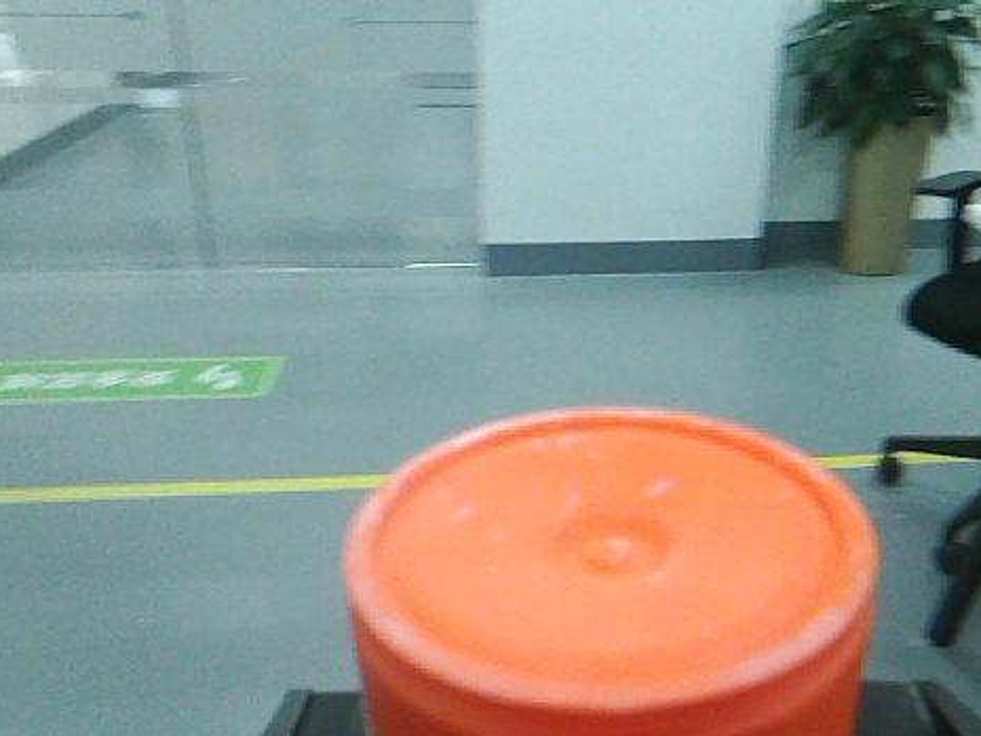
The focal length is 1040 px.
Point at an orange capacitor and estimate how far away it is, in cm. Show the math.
Position in the image: (610, 602)
Edges: (370, 710), (855, 710)
Apparent size = 855 - 370 = 485 px
True size ≈ 3.9 cm
Depth = focal length * true size / apparent size = 1040 * 3.9 / 485 = 8.4 cm
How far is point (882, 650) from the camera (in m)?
1.755
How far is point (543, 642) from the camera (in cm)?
7.6
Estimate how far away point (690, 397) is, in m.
2.672
